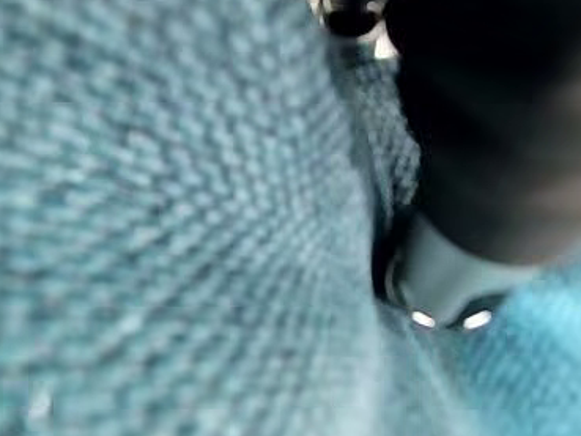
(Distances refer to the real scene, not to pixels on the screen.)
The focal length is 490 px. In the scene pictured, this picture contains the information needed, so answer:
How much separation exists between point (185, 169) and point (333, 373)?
30mm

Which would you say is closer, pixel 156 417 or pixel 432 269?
pixel 156 417

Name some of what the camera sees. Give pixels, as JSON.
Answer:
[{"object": "blue weave", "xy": [95, 195]}]

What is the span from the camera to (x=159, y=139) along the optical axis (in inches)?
2.03

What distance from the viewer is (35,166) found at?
47 mm

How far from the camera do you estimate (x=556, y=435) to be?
9.4cm

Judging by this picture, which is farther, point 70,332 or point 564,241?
point 564,241

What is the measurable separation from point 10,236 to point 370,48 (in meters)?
0.083

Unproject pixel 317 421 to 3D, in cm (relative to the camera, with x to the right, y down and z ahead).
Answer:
(0.3, 2.3, 5.6)

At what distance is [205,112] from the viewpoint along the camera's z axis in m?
0.054

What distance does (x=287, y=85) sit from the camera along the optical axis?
0.199 feet

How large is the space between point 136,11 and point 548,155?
51mm

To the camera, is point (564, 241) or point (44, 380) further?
point (564, 241)

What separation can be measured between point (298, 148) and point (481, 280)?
44mm

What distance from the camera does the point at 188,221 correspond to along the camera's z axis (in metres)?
0.052

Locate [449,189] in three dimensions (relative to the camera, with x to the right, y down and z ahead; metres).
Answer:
(0.026, -0.005, 0.077)

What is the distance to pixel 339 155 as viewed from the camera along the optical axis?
70mm

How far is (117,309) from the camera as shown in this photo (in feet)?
0.156
